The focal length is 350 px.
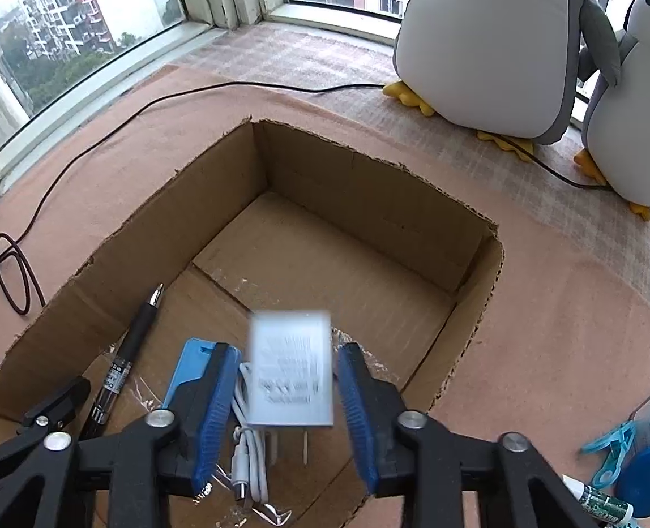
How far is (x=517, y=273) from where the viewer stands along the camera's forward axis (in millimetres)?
214

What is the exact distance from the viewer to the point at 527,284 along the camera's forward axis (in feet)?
0.687

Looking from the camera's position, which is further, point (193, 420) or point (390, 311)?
point (390, 311)

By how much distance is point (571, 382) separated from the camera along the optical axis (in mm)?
174

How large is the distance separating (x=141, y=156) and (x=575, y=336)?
1.279ft

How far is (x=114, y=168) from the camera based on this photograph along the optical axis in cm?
28.4

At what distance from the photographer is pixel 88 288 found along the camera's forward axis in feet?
0.530

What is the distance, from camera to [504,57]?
0.694ft

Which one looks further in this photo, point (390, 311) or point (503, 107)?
point (503, 107)

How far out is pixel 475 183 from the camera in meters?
0.257

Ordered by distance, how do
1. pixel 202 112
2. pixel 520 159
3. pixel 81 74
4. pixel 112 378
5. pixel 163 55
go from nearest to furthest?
pixel 112 378 → pixel 520 159 → pixel 202 112 → pixel 81 74 → pixel 163 55

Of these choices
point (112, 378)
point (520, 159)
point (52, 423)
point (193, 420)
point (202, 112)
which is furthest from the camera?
point (202, 112)

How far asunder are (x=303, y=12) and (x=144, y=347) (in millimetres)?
493

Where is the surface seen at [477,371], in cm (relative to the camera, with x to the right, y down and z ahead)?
(9.0, 6.2, 18.3)

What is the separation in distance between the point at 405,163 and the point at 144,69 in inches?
15.14

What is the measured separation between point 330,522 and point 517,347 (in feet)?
0.489

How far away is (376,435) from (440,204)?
0.126m

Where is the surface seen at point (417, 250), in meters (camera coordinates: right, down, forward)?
(0.054, -0.007, 0.199)

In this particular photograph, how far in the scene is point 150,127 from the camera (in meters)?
0.313

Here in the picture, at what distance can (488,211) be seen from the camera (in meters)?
0.242

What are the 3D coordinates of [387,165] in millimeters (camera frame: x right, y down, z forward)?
(33, -50, 173)

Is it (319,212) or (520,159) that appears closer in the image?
(319,212)

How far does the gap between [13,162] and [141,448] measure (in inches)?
17.81
